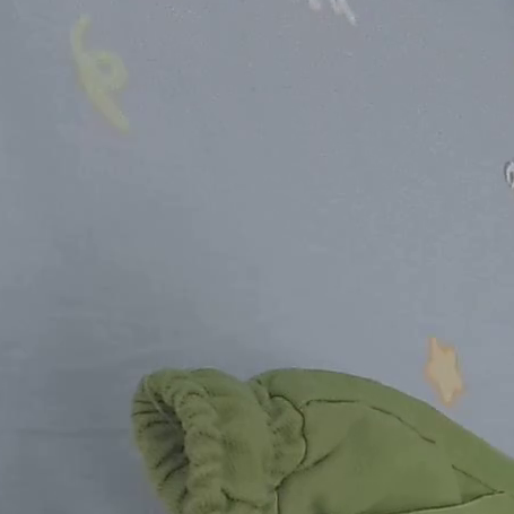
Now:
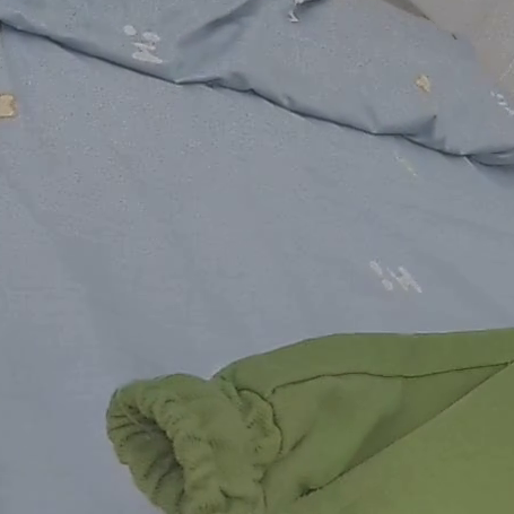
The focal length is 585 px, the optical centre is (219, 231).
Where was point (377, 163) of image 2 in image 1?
out of view
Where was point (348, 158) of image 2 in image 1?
out of view
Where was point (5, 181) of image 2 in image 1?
out of view
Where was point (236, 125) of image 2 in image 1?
out of view
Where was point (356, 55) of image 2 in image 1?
out of view
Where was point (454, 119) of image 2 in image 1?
out of view
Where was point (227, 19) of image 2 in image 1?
out of view
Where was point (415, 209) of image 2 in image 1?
out of view
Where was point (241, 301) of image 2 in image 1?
out of view
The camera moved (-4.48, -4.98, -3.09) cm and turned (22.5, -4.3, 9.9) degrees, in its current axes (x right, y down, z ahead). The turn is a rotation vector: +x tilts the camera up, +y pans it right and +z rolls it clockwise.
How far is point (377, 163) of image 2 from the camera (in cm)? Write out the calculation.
In image 1: out of view, so can't triangulate
Depth ≈ 57.5 cm
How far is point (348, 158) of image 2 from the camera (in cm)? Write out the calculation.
In image 1: out of view, so can't triangulate
Depth ≈ 54.8 cm
